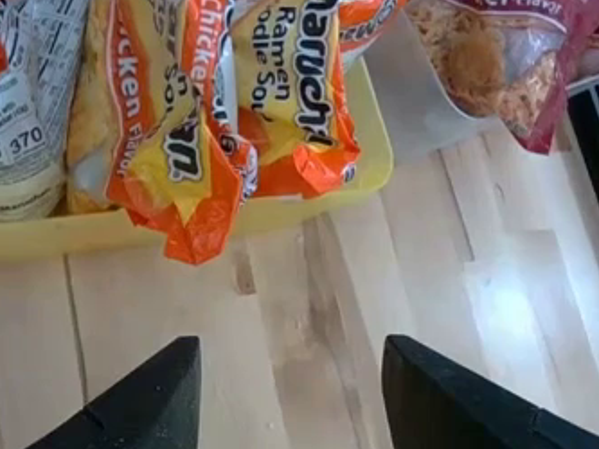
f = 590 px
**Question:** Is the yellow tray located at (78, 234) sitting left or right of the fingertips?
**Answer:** left

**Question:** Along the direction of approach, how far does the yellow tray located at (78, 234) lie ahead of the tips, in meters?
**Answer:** 0.109

